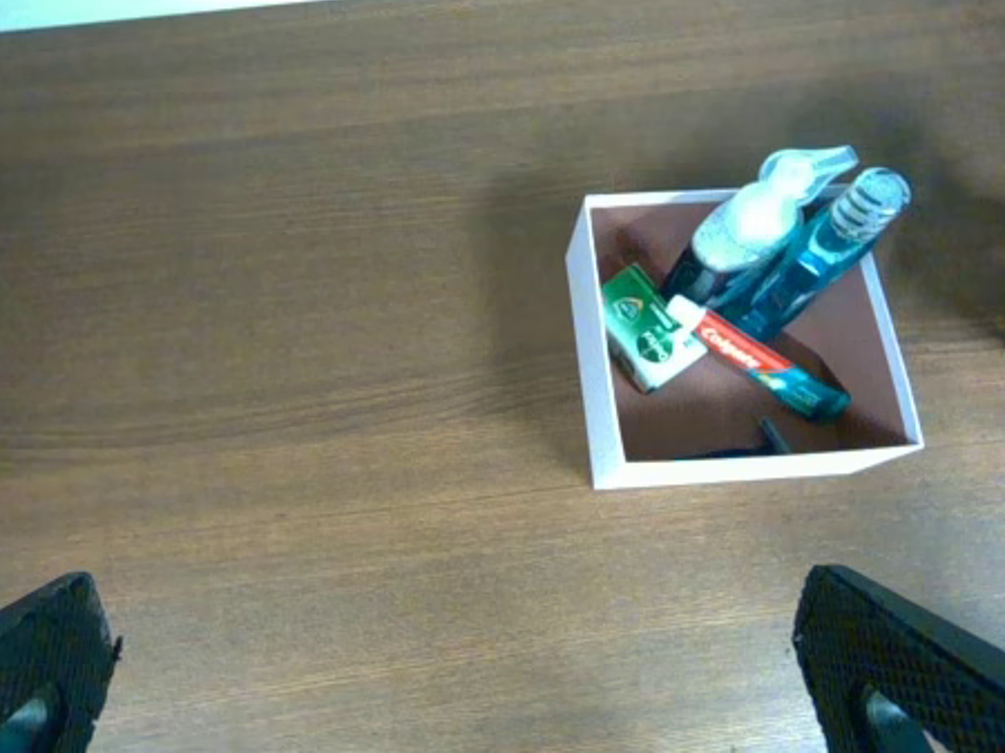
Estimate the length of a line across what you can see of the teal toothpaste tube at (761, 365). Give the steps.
Real span ≈ 14.5 cm
Endpoints: (668, 309), (838, 412)
Apparent span = √((838 − 668)² + (412 − 309)²) = 199 px
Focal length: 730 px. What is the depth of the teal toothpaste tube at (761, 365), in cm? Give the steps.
Depth = focal length × real span ÷ apparent span = 730 × 14.5 ÷ 199 = 53.2 cm
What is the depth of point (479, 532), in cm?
52.0
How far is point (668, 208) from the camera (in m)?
0.520
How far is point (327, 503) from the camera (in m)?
0.527
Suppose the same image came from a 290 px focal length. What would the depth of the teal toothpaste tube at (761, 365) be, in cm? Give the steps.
Depth = focal length × real span ÷ apparent span = 290 × 14.5 ÷ 199 = 21.1 cm
